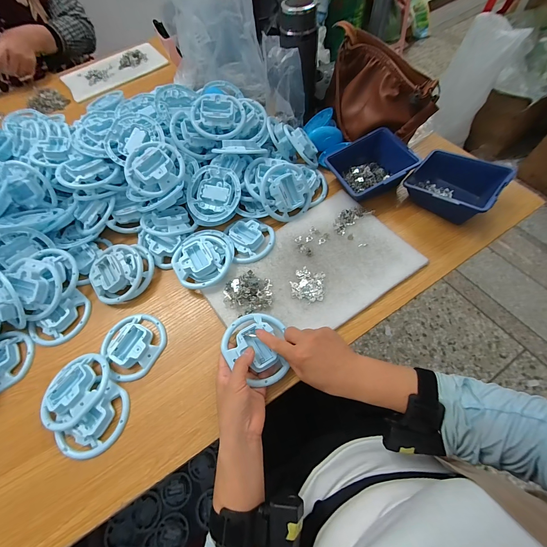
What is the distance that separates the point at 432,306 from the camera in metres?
1.108

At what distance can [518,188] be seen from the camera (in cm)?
50.6

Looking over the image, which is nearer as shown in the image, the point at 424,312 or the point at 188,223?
the point at 188,223

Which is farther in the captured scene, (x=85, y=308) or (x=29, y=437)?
(x=85, y=308)

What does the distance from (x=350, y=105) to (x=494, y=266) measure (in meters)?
1.023

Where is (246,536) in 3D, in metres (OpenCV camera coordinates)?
(-0.028, 0.268, 0.272)

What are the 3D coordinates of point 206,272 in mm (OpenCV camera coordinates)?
(-113, -2, 454)

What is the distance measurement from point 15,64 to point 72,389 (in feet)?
3.328

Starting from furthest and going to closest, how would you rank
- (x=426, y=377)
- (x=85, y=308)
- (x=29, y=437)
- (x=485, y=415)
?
(x=85, y=308), (x=29, y=437), (x=426, y=377), (x=485, y=415)

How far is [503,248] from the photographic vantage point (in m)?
1.152

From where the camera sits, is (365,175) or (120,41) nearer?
(365,175)

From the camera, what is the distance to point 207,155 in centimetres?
53.7

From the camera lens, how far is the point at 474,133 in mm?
1307

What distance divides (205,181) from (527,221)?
1403mm

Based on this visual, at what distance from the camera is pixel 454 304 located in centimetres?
109.4

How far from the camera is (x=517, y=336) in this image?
100.8 cm

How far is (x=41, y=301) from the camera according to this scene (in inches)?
17.14

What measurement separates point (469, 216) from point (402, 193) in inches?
4.93

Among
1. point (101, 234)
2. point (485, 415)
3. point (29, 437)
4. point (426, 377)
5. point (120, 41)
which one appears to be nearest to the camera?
point (485, 415)

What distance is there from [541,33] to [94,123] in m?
1.848

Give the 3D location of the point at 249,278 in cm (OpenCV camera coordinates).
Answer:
(-4.1, 0.9, 45.4)

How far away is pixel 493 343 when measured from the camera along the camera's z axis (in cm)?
100.9

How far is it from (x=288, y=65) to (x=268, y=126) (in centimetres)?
11.2
